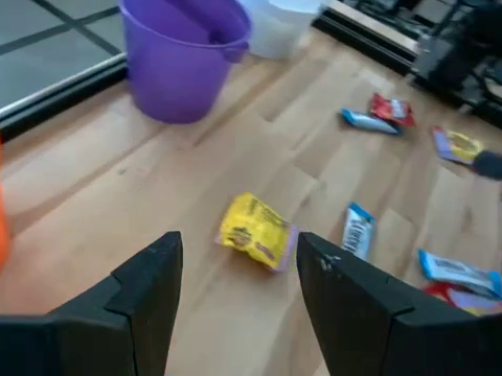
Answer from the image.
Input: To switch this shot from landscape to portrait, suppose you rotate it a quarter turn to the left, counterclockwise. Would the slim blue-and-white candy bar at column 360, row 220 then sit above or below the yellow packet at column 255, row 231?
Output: Above
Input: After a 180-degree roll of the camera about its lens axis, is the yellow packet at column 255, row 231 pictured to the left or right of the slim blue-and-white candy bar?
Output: Right
